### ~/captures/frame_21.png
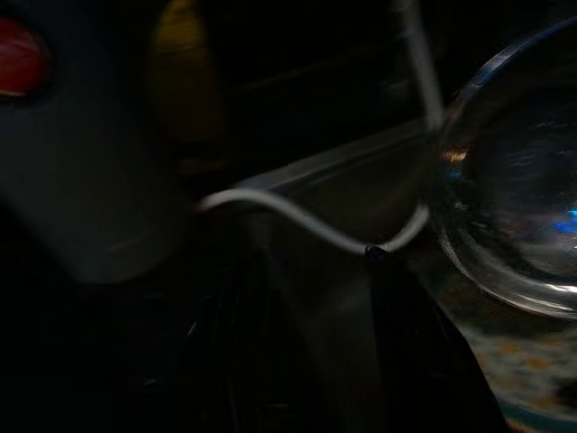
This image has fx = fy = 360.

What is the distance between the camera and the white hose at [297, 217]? 36.6 cm.
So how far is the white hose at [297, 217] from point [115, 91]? 20.3 cm.
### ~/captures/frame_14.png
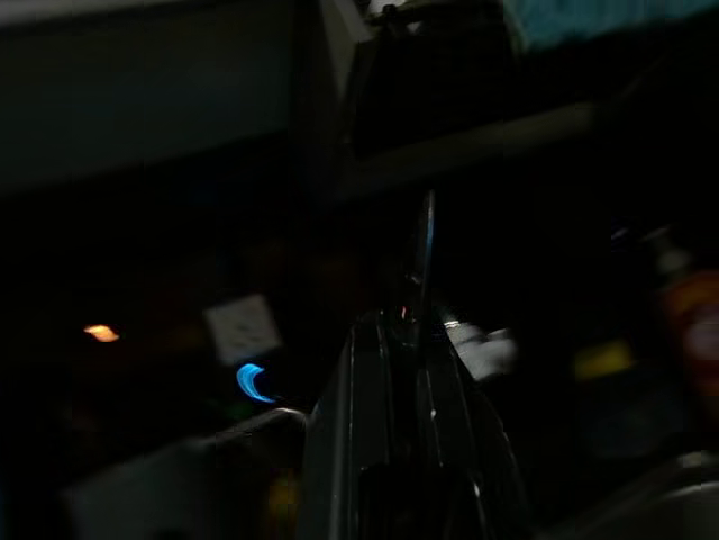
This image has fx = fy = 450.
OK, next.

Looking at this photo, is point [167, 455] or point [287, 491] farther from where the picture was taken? Point [287, 491].
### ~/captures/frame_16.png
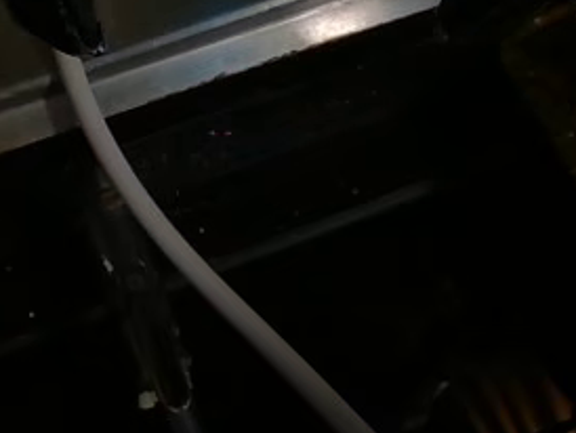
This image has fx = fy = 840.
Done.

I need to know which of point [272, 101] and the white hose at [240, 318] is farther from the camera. Point [272, 101].
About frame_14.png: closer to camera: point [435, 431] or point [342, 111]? Point [435, 431].
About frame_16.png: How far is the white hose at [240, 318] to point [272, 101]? 12.6 cm.
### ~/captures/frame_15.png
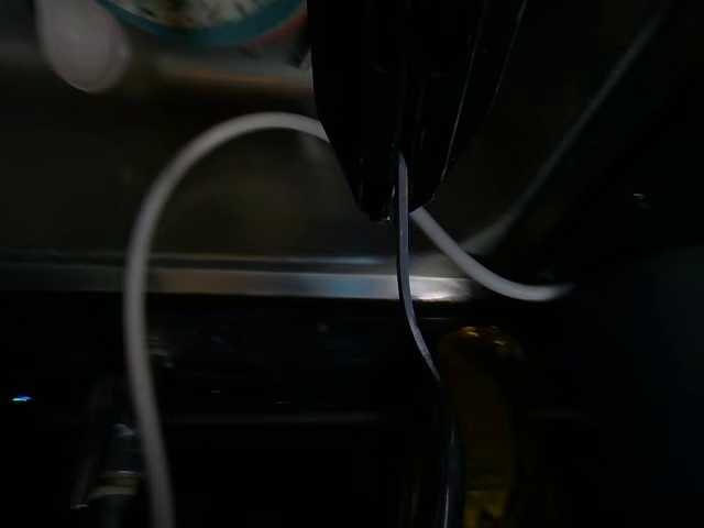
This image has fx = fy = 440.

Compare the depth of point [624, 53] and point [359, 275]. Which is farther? Point [359, 275].
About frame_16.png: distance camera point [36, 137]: 36.5 cm.
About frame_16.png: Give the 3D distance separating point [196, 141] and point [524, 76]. 18.2 cm.
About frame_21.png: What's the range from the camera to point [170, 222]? 27.4 cm.
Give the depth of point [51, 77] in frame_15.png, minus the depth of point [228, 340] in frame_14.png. -29.3 cm.
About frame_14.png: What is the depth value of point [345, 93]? 52.4 cm.
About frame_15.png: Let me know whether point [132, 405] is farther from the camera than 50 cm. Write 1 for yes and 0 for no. 0
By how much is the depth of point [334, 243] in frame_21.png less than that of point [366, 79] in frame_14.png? 10.4 cm.
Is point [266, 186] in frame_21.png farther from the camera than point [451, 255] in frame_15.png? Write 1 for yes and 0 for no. 1
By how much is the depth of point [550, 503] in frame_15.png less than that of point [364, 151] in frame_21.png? 9.8 cm.
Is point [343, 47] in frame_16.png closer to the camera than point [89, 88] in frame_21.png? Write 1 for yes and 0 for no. 0
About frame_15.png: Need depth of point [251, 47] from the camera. 34.9 cm.
